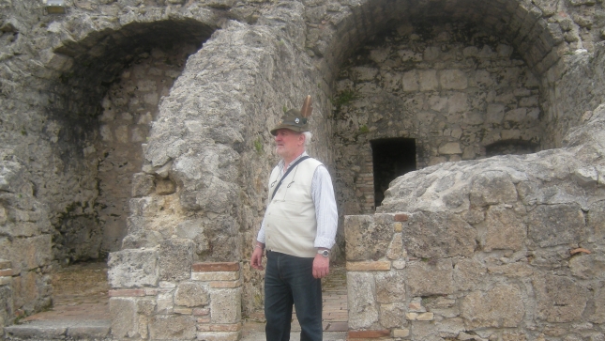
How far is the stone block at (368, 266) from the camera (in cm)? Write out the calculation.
Edge pixels: (345, 266), (390, 265)
Actual span ≈ 29.7 cm
Apparent span = √((390 − 345)² + (266 − 265)²) = 45 px
Focal length ≈ 610 px
Depth = focal length × actual span / apparent span = 610 × 29.7 / 45 = 402.6 cm
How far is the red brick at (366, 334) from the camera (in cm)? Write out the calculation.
Edge pixels: (347, 334), (390, 333)
Actual span ≈ 28.9 cm
Apparent span = √((390 − 347)² + (334 − 333)²) = 43 px
Depth = focal length × actual span / apparent span = 610 × 28.9 / 43 = 410.0 cm
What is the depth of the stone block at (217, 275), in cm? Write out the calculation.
Edge pixels: (190, 276), (239, 275)
Actual span ≈ 32.6 cm
Apparent span = √((239 − 190)² + (276 − 275)²) = 49 px
Depth = focal length × actual span / apparent span = 610 × 32.6 / 49 = 405.8 cm
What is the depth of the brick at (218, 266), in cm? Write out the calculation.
Edge pixels: (191, 267), (239, 266)
Actual span ≈ 32.1 cm
Apparent span = √((239 − 191)² + (267 − 266)²) = 48 px
Depth = focal length × actual span / apparent span = 610 × 32.1 / 48 = 407.9 cm
